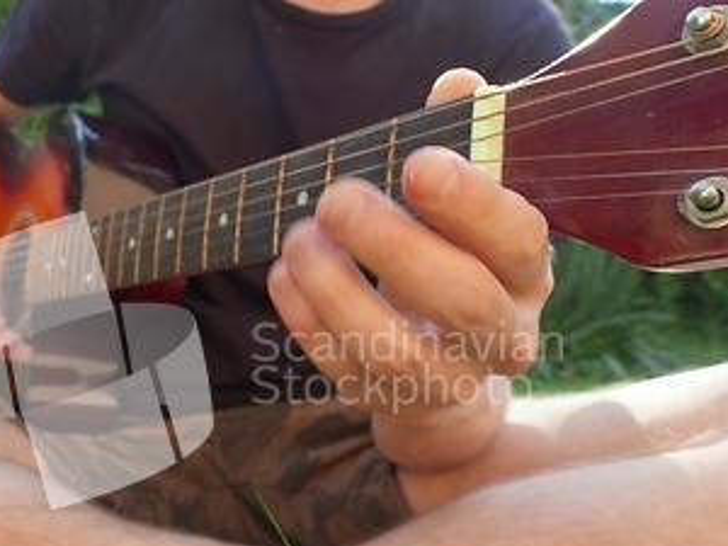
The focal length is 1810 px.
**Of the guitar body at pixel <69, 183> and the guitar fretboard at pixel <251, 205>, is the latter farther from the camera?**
no

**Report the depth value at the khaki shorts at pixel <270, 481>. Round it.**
about 136 centimetres

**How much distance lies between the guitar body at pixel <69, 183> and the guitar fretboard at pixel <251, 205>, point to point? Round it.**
about 40 centimetres

